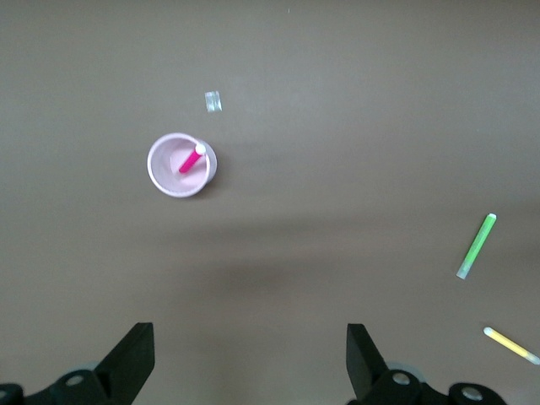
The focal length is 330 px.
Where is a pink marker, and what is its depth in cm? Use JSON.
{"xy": [199, 151], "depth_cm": 48.4}
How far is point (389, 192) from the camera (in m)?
0.59
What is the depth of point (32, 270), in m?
0.59
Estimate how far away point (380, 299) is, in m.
0.62
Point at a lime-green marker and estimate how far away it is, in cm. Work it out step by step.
Position in the image: (490, 219)
Opposite edges: (460, 277), (493, 214)
Size in pixels = sqrt((493 - 460)**2 + (277 - 214)**2) = 71 px
True size ~ 13.2 cm
Depth = focal length * true size / size in pixels = 330 * 13.2 / 71 = 61.4 cm
